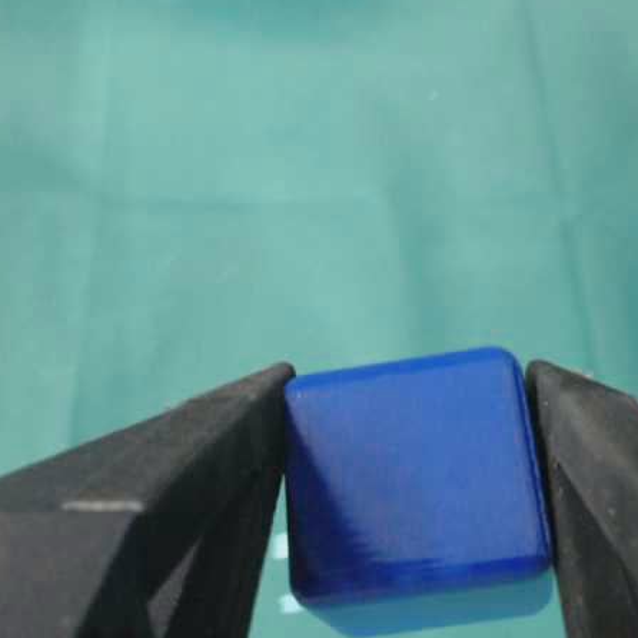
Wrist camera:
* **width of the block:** 0.038m
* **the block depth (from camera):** 0.141m
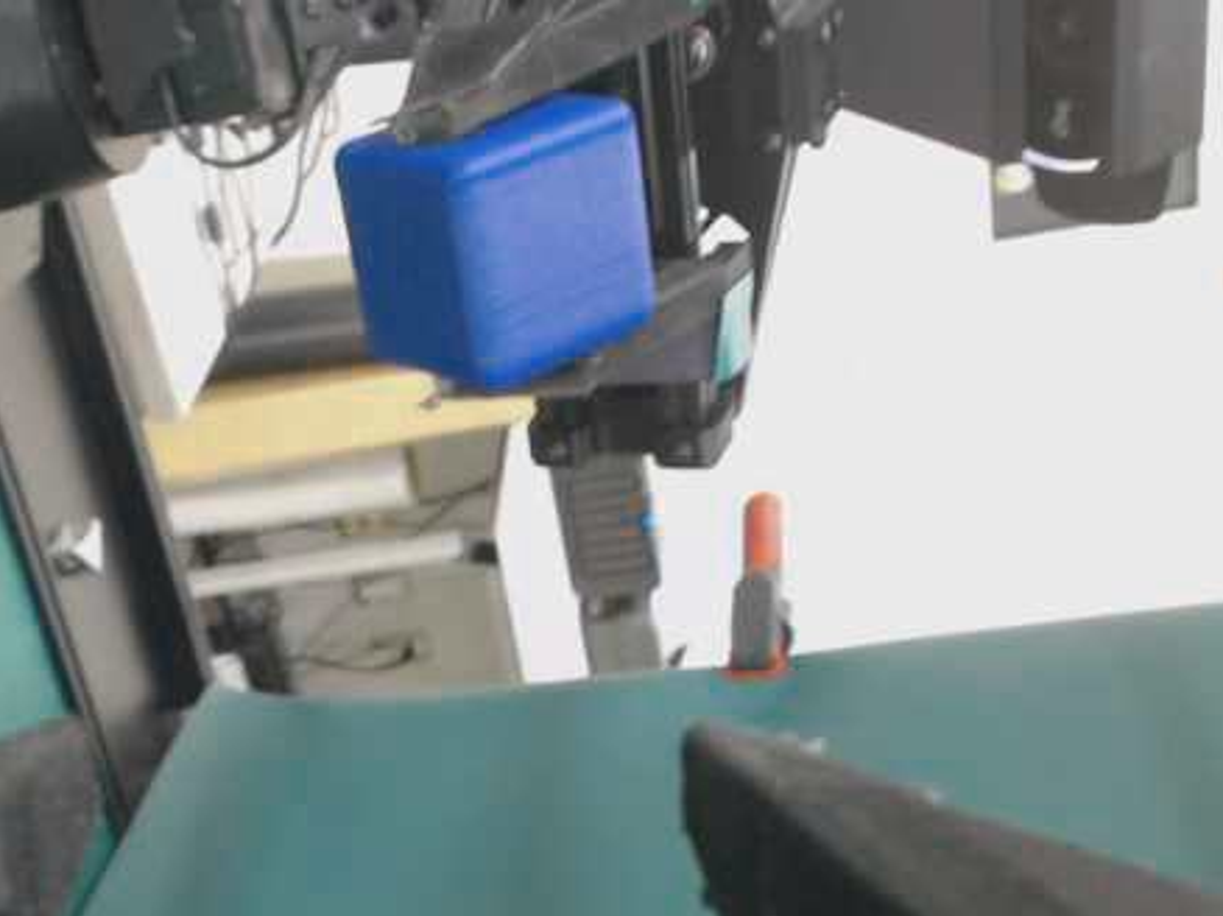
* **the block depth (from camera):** 0.301m
